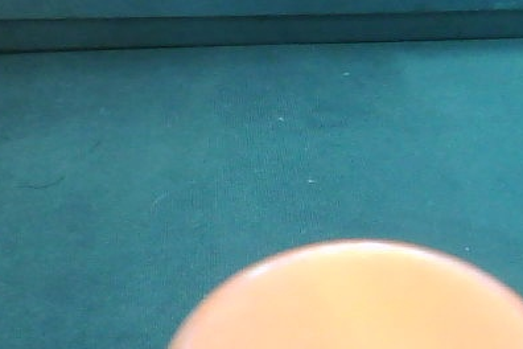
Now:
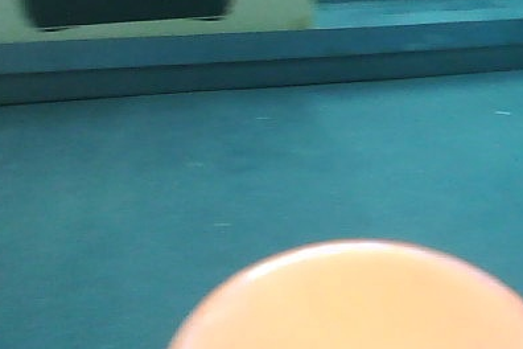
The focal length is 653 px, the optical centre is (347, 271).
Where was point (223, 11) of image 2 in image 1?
out of view
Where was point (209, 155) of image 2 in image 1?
[293, 110]
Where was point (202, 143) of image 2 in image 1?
[286, 97]
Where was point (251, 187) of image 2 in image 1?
[335, 144]
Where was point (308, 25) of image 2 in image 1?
out of view
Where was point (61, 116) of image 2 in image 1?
[146, 64]
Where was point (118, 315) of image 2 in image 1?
[207, 266]
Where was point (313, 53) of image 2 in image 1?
[401, 8]
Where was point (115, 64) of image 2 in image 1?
[201, 12]
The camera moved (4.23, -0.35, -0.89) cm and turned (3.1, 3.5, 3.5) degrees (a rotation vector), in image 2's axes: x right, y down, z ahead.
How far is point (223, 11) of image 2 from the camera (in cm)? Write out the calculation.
In image 1: out of view, so can't triangulate
Depth ~ 80.1 cm
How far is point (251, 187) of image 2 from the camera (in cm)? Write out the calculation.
In image 1: (335, 144)
Lens distortion: small
Corrected for the turn = (335, 144) rotated by (-3.1, -3.5, -3.5) degrees = (289, 182)
Disparity in x = 289 - 251 = 38 px
Pixels from centre = 289 - 347 = -58 px
Depth = (focal length * move right - pixels from centre * move ahead) / disparity = (653 * 4.23 - (-58) * (-0.89)) / 38 = (2762.19 - 51.62) / 38 = 2710.57 / 38 = 71.3 cm
